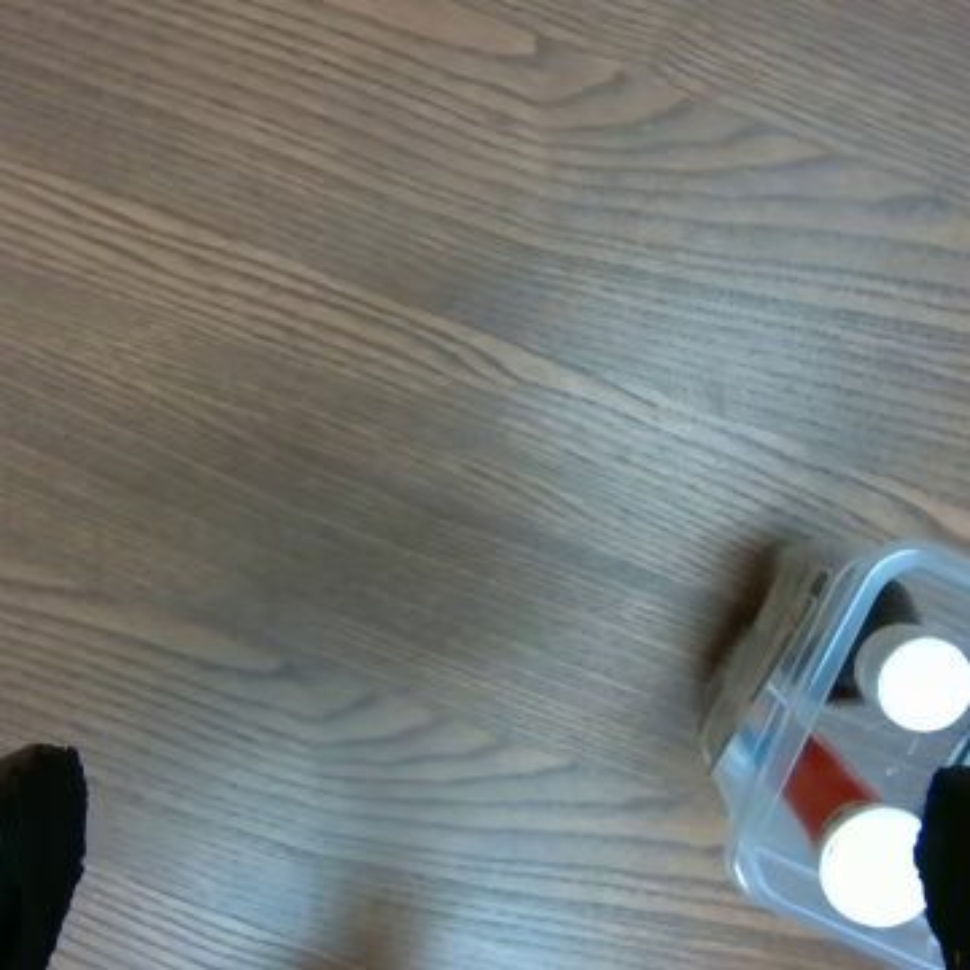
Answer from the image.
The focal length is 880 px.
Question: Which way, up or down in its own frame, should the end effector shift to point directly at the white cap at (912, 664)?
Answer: down

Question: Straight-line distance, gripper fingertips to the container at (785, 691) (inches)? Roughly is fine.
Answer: 9 in

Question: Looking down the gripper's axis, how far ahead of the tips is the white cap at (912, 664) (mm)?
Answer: 143 mm

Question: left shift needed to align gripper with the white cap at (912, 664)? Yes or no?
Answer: no

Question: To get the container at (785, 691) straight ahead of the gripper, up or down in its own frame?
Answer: down

